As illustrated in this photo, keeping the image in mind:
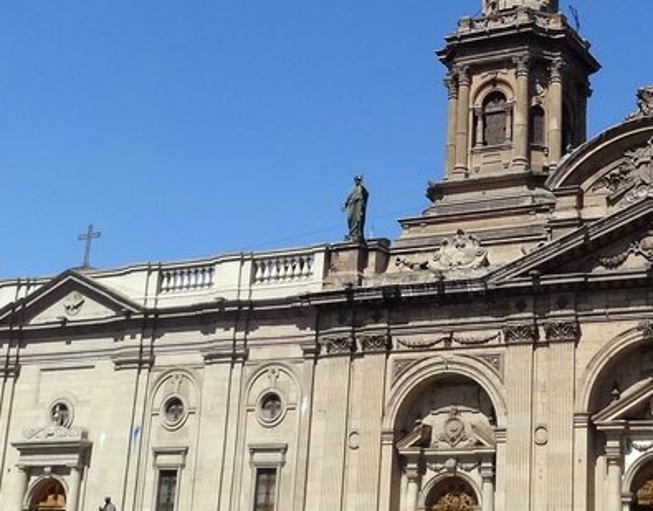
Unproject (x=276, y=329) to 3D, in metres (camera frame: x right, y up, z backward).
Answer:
(-1.75, -2.71, -41.29)

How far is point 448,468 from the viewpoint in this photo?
37.3 metres

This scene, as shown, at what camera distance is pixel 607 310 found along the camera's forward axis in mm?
35218

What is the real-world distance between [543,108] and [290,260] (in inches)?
461

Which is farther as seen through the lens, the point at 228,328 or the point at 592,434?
the point at 228,328

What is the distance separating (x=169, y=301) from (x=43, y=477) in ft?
27.1

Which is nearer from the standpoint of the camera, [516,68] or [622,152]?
[622,152]

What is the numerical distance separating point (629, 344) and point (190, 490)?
54.7 feet

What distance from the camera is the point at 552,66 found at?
43949 millimetres

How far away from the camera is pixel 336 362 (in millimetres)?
39785

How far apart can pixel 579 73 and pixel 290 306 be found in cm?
1582

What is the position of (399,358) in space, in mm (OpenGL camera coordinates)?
(2546, -3561, -38766)

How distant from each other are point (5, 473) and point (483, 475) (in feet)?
64.6

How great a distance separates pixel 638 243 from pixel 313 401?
12774 millimetres

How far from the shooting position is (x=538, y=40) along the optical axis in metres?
43.8

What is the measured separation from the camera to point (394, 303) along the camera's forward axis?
128 ft

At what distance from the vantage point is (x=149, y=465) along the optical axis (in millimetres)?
42257

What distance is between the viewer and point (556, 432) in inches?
1370

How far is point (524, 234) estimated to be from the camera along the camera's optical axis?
38.7 metres

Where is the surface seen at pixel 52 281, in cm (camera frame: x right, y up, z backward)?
(-1085, -105, -4658)

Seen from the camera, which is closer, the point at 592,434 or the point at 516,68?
the point at 592,434
